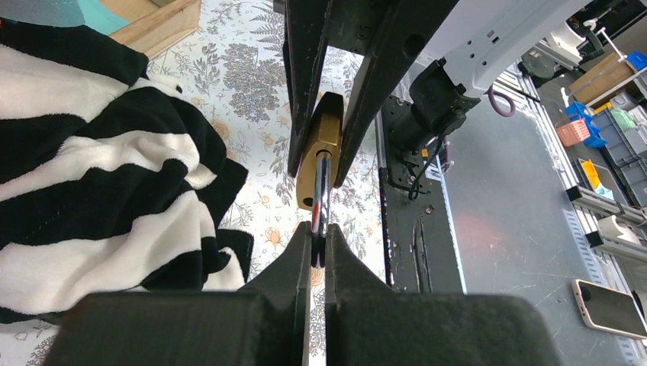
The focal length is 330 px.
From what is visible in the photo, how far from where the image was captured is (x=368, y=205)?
466 mm

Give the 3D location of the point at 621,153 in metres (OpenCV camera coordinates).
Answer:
(2.752, -0.306, 3.013)

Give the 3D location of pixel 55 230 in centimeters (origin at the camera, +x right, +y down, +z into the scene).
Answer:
(-17.8, 2.9, 21.4)

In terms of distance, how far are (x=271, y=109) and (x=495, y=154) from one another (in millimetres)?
484

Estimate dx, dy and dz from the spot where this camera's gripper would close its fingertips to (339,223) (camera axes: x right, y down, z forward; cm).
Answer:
(2.1, 2.9, 27.9)

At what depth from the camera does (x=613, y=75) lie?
127.12 inches

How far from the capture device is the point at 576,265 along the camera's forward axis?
612 millimetres

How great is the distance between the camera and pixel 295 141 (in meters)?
0.16

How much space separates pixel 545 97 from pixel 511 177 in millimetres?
3202

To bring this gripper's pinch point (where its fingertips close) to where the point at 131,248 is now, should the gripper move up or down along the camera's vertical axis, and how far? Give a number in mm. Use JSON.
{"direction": "down", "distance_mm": 27}

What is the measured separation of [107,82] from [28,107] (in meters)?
0.06

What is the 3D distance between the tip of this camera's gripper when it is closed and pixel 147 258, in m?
0.17

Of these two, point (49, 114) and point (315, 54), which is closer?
point (315, 54)

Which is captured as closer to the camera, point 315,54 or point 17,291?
point 315,54

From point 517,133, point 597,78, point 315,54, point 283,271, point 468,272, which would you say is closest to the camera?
point 283,271

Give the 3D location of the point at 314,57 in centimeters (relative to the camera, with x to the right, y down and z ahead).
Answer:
(-0.4, -5.3, 13.4)

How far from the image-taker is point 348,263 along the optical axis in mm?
95

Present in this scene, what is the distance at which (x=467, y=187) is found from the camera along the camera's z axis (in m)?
0.58

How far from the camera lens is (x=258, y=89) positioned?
0.48 meters

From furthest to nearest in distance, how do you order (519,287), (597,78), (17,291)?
(597,78)
(519,287)
(17,291)

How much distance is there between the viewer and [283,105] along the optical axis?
48.9 centimetres

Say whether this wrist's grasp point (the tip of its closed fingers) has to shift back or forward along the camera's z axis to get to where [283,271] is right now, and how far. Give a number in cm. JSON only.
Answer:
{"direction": "back", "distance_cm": 6.1}

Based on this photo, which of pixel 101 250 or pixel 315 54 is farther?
pixel 101 250

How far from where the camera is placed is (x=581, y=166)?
2.44 metres

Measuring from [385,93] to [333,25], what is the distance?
5.5 cm

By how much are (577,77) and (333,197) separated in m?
4.61

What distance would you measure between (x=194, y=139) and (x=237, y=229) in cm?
10.4
